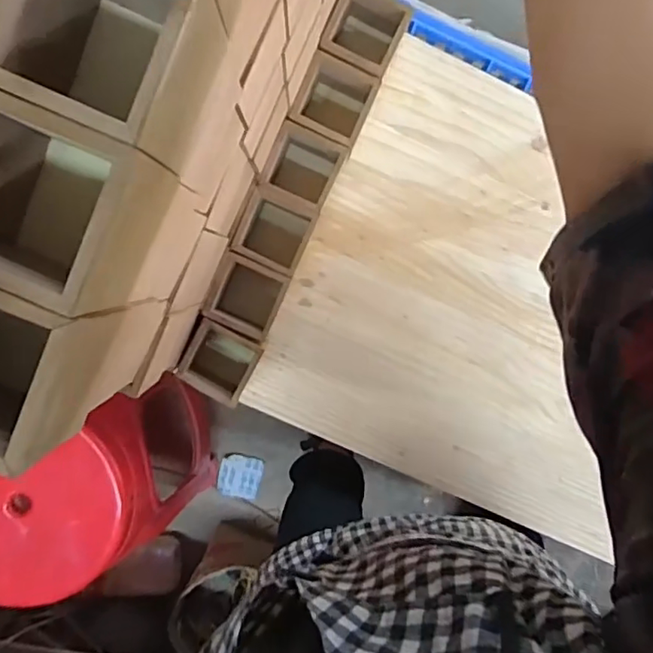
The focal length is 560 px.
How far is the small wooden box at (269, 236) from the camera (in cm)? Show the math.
Opposite edges: (289, 194), (259, 262)
Real size ≈ 10.0 cm
Apparent size = sqrt((289 - 259)^2 + (262 - 194)^2) = 74 px
Distance = focal length * real size / apparent size = 560 * 10.0 / 74 = 75.7 cm
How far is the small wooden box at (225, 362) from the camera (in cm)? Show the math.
Opposite edges: (187, 347), (249, 379)
Real size ≈ 9.5 cm
Apparent size = sqrt((249 - 187)^2 + (379 - 347)^2) = 70 px
Distance = focal length * real size / apparent size = 560 * 9.5 / 70 = 76.0 cm
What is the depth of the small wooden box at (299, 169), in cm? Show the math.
Opposite edges: (272, 149), (333, 180)
Real size ≈ 9.2 cm
Apparent size = sqrt((333 - 272)^2 + (180 - 149)^2) = 68 px
Distance = focal length * real size / apparent size = 560 * 9.2 / 68 = 75.8 cm
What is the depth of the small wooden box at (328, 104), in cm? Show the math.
Opposite edges: (351, 65), (320, 134)
Real size ≈ 10.1 cm
Apparent size = sqrt((351 - 320)^2 + (134 - 65)^2) = 76 px
Distance = focal length * real size / apparent size = 560 * 10.1 / 76 = 74.4 cm
